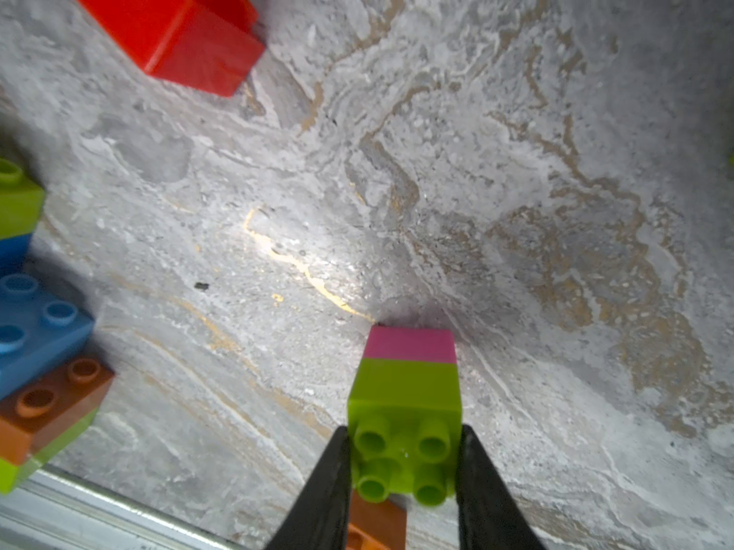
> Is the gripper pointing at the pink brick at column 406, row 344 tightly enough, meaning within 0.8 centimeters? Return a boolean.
false
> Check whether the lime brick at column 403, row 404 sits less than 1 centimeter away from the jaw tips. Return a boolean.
false
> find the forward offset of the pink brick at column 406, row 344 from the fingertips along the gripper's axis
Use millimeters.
22 millimeters
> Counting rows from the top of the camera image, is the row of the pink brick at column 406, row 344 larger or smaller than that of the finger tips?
smaller
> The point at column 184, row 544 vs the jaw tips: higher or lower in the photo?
lower
